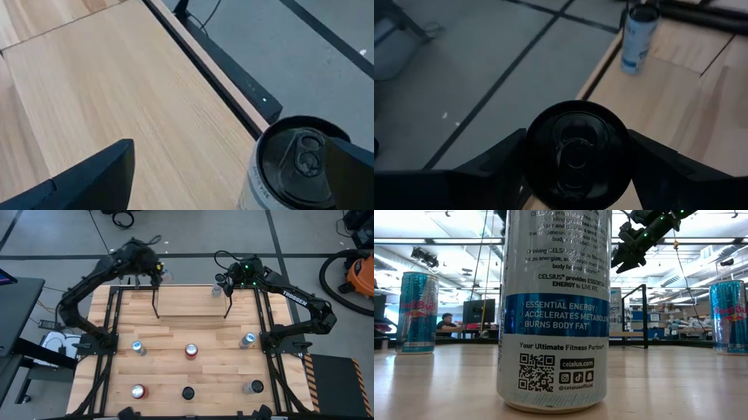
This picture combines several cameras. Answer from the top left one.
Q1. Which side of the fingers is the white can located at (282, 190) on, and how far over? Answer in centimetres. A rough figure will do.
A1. 3 centimetres to the right

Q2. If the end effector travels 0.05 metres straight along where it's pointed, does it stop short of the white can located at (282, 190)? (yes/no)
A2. No

